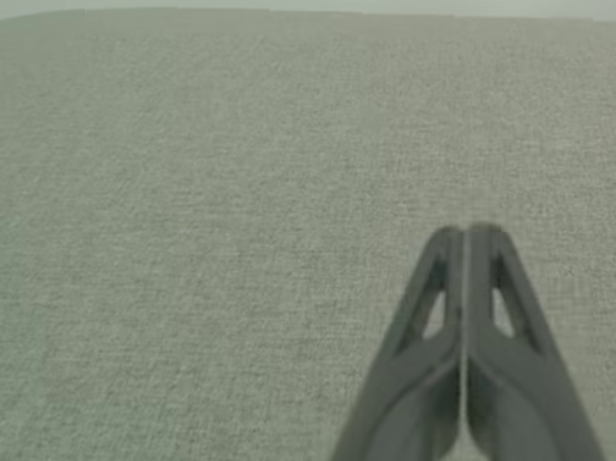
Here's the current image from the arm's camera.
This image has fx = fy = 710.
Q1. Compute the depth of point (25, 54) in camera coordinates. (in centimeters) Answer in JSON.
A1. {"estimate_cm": 43.8}

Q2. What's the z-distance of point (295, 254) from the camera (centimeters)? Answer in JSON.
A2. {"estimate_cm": 25.2}

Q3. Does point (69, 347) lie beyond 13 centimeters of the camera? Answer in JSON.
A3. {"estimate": true}

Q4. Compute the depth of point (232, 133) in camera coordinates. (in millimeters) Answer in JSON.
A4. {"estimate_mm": 322}

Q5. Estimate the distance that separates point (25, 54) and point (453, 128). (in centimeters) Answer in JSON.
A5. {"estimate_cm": 26.6}

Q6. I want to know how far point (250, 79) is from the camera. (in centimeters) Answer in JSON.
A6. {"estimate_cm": 36.8}

